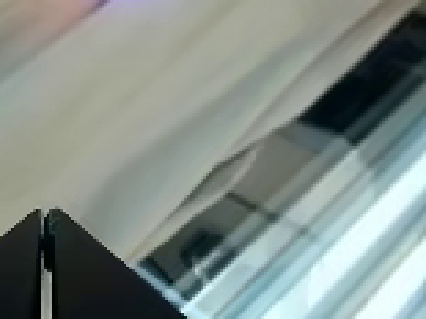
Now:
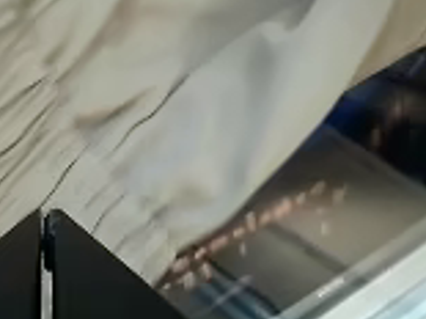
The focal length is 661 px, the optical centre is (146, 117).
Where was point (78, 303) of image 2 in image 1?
on the gripper
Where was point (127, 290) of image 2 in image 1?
on the gripper
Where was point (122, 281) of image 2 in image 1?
on the gripper
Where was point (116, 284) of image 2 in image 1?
on the gripper
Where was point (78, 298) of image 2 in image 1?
on the gripper
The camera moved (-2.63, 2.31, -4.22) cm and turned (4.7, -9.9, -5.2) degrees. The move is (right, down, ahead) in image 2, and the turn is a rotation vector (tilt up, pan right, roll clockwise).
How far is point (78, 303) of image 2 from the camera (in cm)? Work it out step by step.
Match in image 1: it moves with the camera, so can't triangulate
Depth ≈ 11.0 cm
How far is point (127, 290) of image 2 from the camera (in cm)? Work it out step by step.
Match in image 1: it moves with the camera, so can't triangulate
Depth ≈ 11.6 cm
